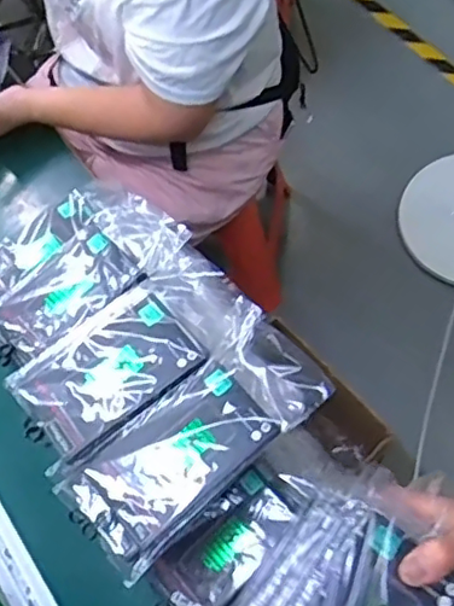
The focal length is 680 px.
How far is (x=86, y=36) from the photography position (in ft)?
3.121

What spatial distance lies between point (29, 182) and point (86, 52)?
0.206 m

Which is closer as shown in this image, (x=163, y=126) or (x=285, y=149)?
(x=163, y=126)

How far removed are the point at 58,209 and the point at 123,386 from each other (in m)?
0.267

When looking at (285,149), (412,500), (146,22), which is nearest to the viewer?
(412,500)

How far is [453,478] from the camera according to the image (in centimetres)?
146.9

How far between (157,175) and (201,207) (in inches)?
3.38

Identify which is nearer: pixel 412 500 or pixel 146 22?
pixel 412 500

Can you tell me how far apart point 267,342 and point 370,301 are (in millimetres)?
1092

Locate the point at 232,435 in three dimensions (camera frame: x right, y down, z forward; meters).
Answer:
(0.005, 0.102, 0.529)

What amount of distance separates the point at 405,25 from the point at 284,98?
91.3 centimetres

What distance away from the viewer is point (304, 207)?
5.628 feet

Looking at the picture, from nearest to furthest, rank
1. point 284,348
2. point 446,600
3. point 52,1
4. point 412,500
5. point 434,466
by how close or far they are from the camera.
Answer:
point 446,600, point 412,500, point 284,348, point 52,1, point 434,466

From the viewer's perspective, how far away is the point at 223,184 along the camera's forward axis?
1083 millimetres

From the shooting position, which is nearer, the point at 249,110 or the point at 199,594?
the point at 199,594

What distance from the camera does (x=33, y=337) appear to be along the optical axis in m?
0.643

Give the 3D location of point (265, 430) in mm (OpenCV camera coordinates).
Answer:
(30, 98, 530)

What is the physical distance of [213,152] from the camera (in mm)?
1050

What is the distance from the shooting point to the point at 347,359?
1.649m

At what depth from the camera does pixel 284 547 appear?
520 millimetres

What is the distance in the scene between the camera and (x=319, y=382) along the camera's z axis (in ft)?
1.791

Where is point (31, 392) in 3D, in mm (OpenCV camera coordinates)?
(-153, 71, 555)

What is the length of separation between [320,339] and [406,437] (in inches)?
12.54
